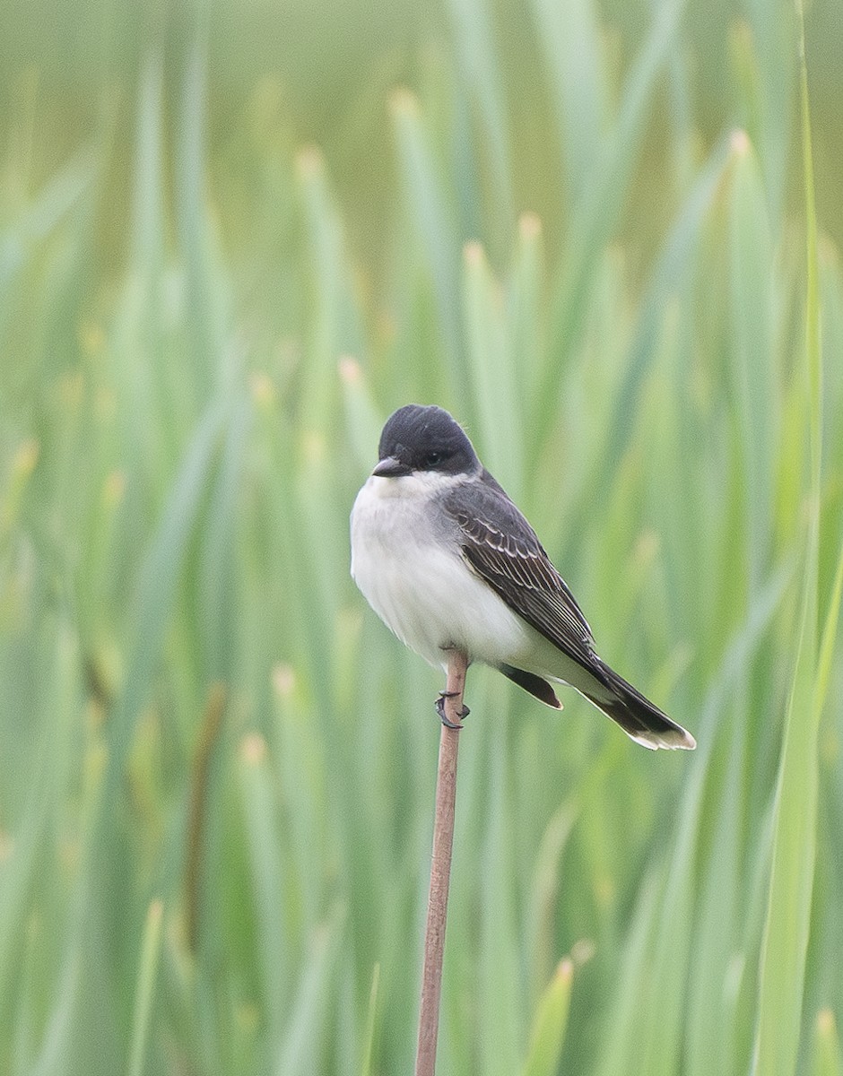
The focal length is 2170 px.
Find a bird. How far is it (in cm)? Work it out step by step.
Location: (479, 575)
Edge pixels: (376, 464), (654, 749)
Size in the image = sqrt((654 - 376)**2 + (749 - 464)**2) = 398 px
Physical size ~ 17.5 cm
Distance from the camera = focal length * physical size / size in the image = 2170 * 17.5 / 398 = 95.4 cm
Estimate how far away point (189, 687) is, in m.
1.233
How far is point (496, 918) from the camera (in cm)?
98.1
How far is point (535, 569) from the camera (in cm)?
95.1
